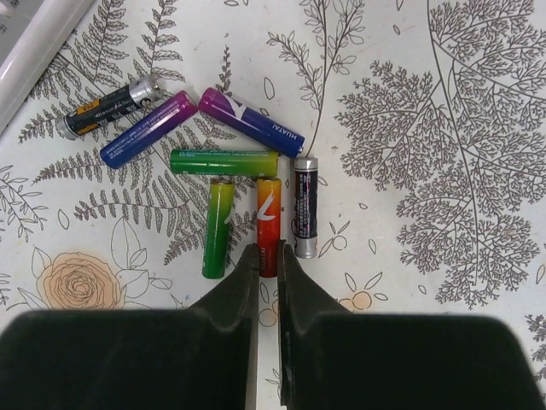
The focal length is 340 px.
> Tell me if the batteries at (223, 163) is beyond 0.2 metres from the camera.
no
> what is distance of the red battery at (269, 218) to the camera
0.138 metres
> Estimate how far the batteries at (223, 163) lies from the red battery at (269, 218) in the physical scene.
0.029 metres
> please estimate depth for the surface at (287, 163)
0.140 metres
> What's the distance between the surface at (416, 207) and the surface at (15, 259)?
0.186 metres
